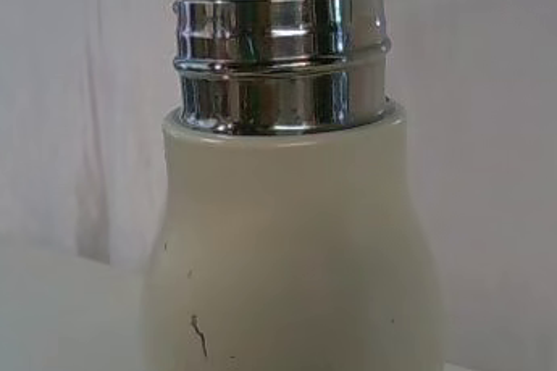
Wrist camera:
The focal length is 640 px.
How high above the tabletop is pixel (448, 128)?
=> 6.6 inches.
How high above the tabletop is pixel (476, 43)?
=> 9.1 inches.
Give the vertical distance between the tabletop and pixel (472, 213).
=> 4.1 inches.
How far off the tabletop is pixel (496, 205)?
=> 4.5 inches.
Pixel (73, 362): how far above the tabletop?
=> 0.0 inches.
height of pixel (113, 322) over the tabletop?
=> 0.0 inches.
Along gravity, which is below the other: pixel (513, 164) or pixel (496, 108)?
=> Pixel (513, 164).
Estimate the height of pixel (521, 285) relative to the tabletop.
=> 2.1 inches.
